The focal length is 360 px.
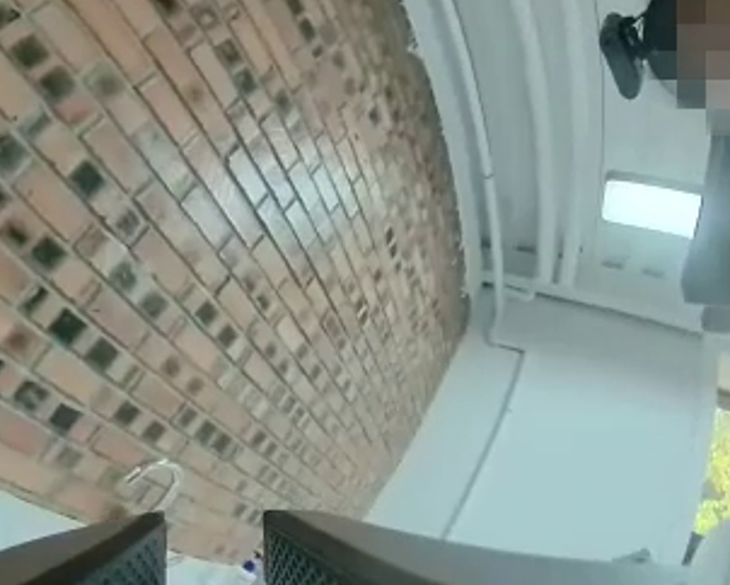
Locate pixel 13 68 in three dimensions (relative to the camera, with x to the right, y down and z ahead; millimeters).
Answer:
(-412, -317, 286)

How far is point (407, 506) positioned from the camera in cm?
166.5

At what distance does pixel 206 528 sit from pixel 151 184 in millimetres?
823

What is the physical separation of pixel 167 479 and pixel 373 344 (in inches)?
31.33

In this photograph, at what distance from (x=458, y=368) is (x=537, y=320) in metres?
0.580

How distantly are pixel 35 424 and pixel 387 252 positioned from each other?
3.497 ft

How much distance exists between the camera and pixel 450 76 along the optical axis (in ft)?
4.889

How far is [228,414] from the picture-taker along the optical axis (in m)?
0.734

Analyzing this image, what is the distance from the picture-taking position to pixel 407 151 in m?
1.233

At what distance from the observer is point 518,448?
1799 millimetres

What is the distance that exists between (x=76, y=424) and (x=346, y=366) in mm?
808

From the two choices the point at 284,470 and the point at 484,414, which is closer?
the point at 284,470

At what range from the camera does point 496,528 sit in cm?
156.0

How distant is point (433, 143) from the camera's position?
1414 millimetres

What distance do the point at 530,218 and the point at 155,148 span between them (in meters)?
2.161

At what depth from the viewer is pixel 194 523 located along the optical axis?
707 millimetres

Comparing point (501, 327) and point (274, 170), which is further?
point (501, 327)

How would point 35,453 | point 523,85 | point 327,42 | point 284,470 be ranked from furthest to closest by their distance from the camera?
point 523,85
point 284,470
point 327,42
point 35,453

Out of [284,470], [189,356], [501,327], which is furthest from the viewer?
[501,327]

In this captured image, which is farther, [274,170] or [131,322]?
[274,170]

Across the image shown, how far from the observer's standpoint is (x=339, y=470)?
1280 mm

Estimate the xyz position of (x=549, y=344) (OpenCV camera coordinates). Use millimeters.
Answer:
(1064, 273, 2147)

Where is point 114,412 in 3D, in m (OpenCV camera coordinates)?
(-0.411, 0.205, 0.492)
